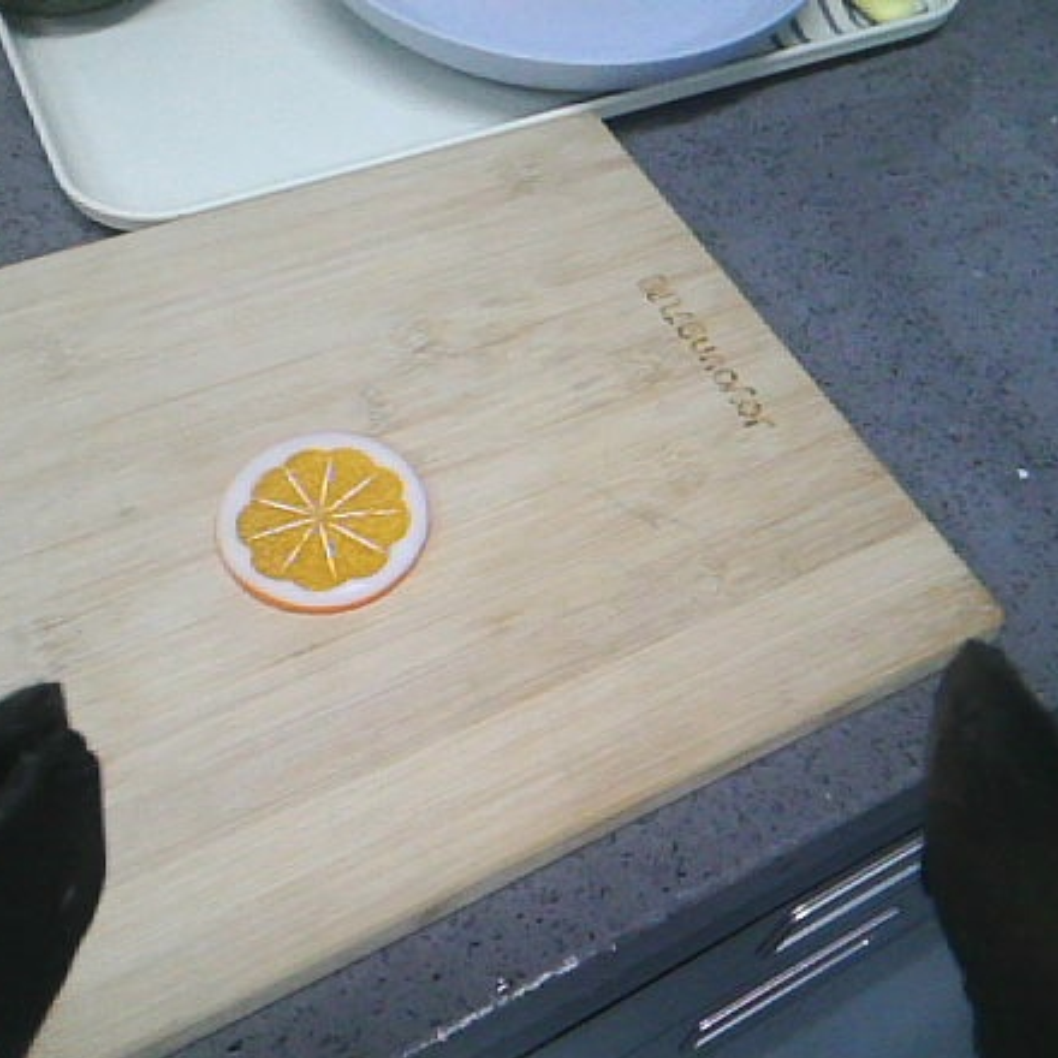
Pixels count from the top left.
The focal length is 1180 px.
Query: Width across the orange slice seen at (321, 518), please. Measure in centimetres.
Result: about 5.6 centimetres
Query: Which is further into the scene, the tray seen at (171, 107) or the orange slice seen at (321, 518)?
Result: the tray
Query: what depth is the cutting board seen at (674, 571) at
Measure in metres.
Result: about 0.326 metres
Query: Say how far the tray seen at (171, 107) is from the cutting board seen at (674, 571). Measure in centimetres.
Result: about 26.9 centimetres
